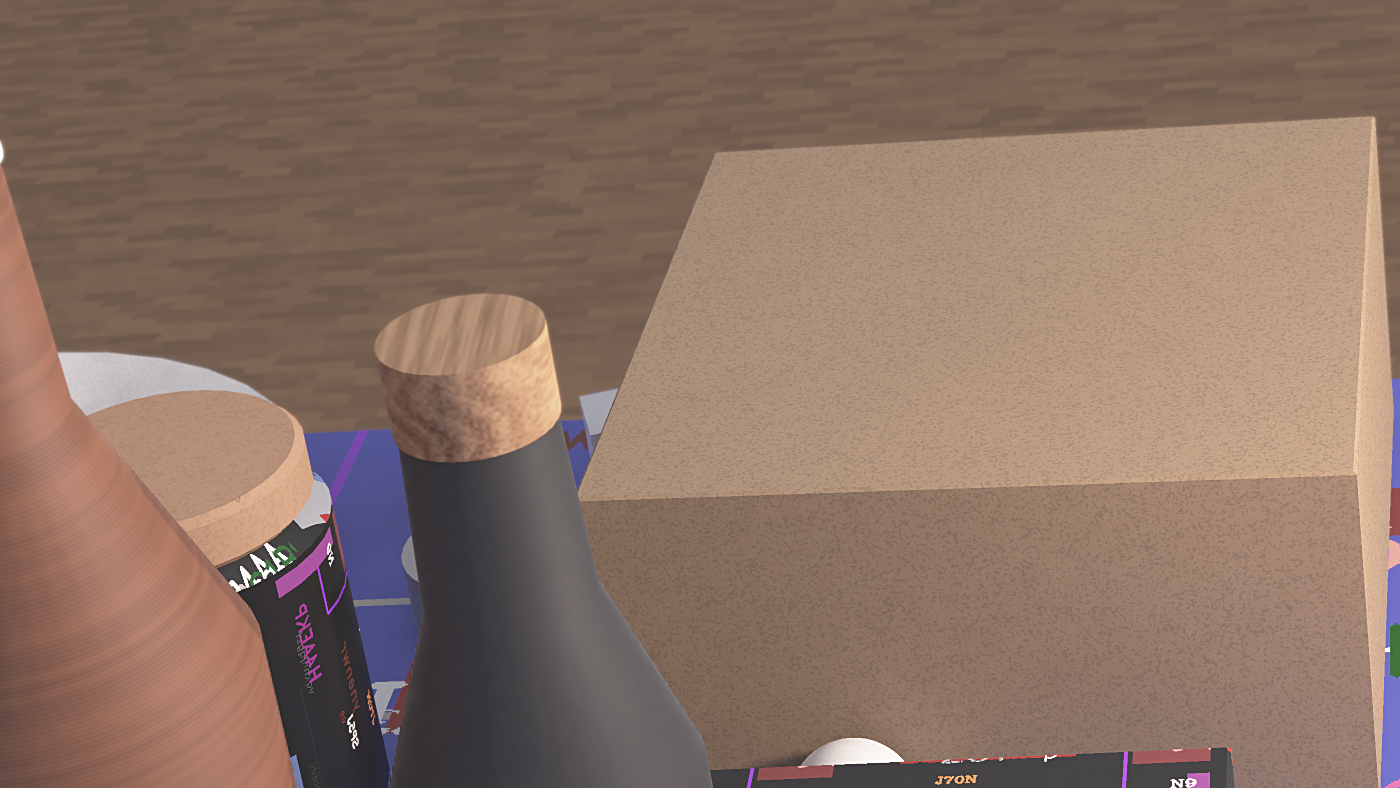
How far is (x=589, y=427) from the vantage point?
1.05 meters

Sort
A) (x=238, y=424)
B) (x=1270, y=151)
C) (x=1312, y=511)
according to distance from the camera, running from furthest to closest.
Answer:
(x=1270, y=151) > (x=238, y=424) > (x=1312, y=511)

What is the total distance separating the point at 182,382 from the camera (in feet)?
3.67

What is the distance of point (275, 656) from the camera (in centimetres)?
88.3

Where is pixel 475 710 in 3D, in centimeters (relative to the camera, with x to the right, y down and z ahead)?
(-4.0, 5.6, 65.6)

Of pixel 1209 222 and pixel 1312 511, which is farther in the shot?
pixel 1209 222

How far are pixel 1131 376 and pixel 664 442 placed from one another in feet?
0.37

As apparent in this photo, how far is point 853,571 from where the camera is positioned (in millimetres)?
869

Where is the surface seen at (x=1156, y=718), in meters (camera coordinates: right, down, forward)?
(0.107, 0.076, 0.874)

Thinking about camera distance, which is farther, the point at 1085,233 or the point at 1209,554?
the point at 1085,233

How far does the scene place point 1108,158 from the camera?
1.00 m

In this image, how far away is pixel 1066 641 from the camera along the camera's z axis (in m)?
0.87

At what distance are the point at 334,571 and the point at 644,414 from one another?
8.4 centimetres

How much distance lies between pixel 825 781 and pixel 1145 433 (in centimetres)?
12.9

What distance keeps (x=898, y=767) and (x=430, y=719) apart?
0.16 m

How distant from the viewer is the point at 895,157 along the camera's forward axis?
101.6 cm

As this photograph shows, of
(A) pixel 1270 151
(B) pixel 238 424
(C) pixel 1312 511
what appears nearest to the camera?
(C) pixel 1312 511

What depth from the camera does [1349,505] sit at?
2.745 feet

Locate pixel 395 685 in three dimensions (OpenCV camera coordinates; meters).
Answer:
(-0.081, 0.077, 0.987)

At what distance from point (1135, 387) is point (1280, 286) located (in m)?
0.06

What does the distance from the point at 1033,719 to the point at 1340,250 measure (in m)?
0.15

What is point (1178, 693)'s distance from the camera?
34.22 inches
